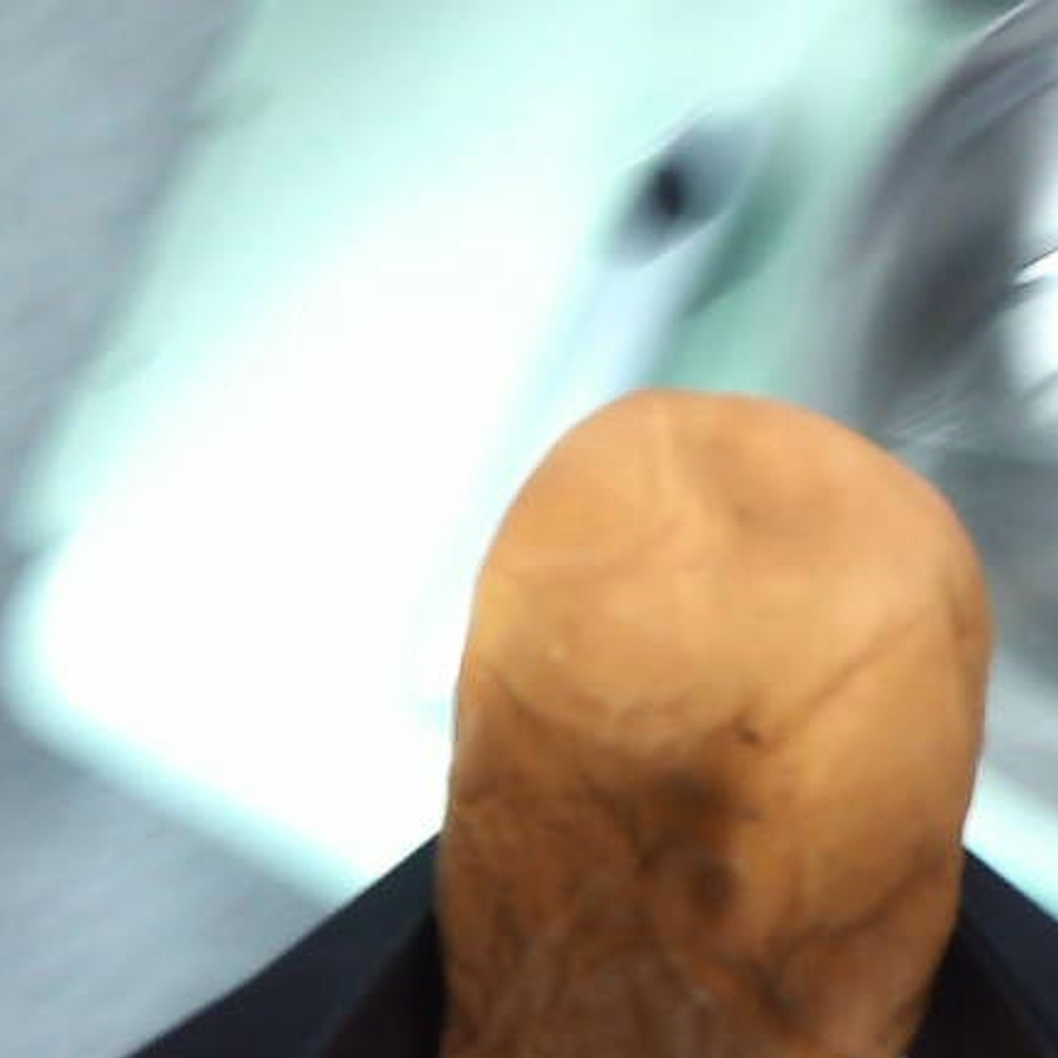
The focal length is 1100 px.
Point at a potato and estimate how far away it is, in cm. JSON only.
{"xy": [710, 783], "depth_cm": 8.5}
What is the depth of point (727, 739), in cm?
8.6
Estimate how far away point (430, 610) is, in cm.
26.1
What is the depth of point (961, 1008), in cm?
8.9
